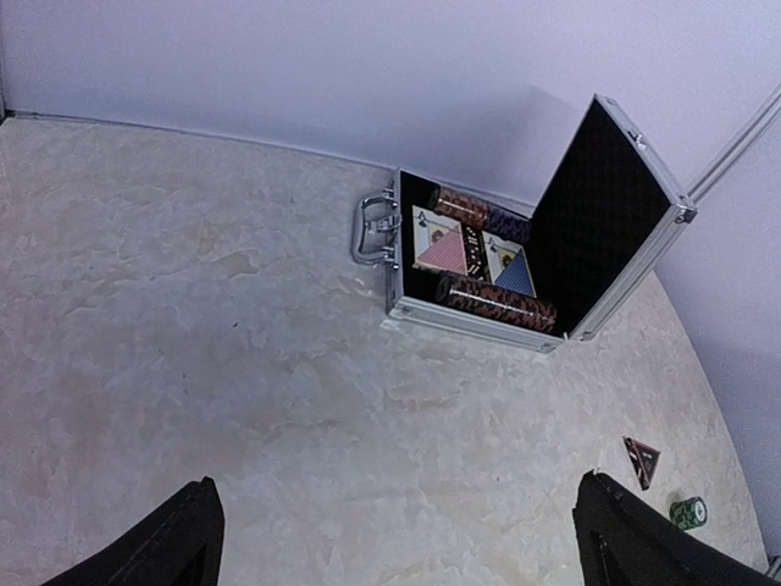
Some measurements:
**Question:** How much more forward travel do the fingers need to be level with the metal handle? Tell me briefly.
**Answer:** About 38.1 centimeters along the axis.

